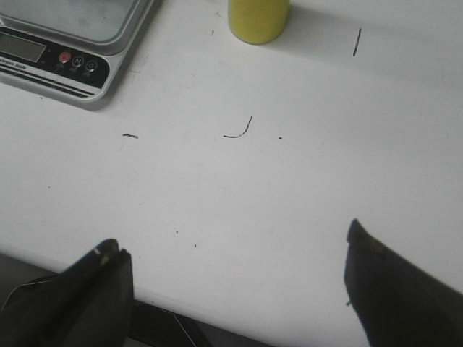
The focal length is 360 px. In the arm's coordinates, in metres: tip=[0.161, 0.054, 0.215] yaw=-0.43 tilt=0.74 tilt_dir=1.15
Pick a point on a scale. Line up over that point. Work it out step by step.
Scale: pixel (65, 48)
Where the gripper would land: (239, 291)
Error right in the picture ≈ -0.169 m
Error up in the picture ≈ 0.230 m
Picture right, in the arm's axes = (cos(yaw), sin(yaw)) = (cos(-0.43), sin(-0.43)) = (0.909, -0.417)
Picture up, in the arm's axes = (-sin(yaw), cos(yaw)) = (0.417, 0.909)
Move = error right × picture right + error up × picture up = -0.169 × (0.909, -0.417) + 0.230 × (0.417, 0.909) = (-0.058, 0.280) m
New position = tip + move = (0.161, 0.054) + (-0.058, 0.280) = (0.103, 0.334) m
Length of the move = √((-0.058)² + 0.280²) = 0.286 m
Lined up already (within 0.02 m)? 0.286 ≥ 0.02, so no
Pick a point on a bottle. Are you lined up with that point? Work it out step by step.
Bottle: pixel (256, 21)
Where the gripper would land: (239, 291)
Error right in the picture ≈ 0.022 m
Error up in the picture ≈ 0.257 m
Picture right, in the arm's axes = (cos(yaw), sin(yaw)) = (cos(-0.43), sin(-0.43)) = (0.909, -0.417)
Picture up, in the arm's axes = (-sin(yaw), cos(yaw)) = (0.417, 0.909)
Move = error right × picture right + error up × picture up = 0.022 × (0.909, -0.417) + 0.257 × (0.417, 0.909) = (0.127, 0.224) m
New position = tip + move = (0.161, 0.054) + (0.127, 0.224) = (0.288, 0.278) m
Length of the move = √(0.127² + 0.224²) = 0.257 m
Lined up (within 0.02 m)? 0.257 ≥ 0.02, so no
